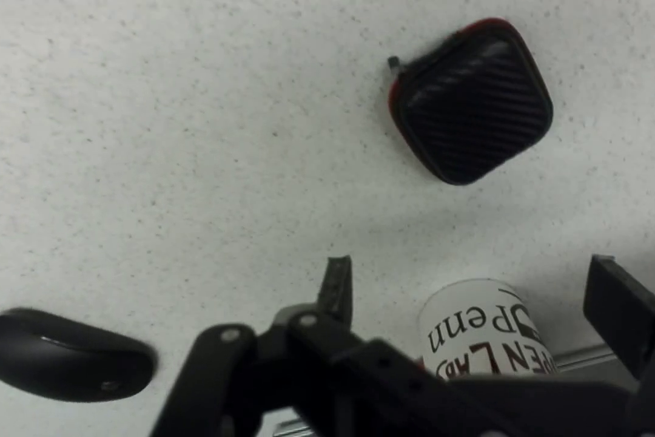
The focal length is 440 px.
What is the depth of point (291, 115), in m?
0.249
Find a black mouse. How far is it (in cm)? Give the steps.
Pixel: (65, 360)
Opposite edges: (56, 398), (79, 323)
Apparent span = √((79 − 56)² + (398 − 323)²) = 78 px
Actual span ≈ 5.7 cm
Depth = focal length × actual span ÷ apparent span = 440 × 5.7 ÷ 78 = 32.2 cm
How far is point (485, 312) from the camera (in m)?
0.289
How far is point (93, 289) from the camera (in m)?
0.301
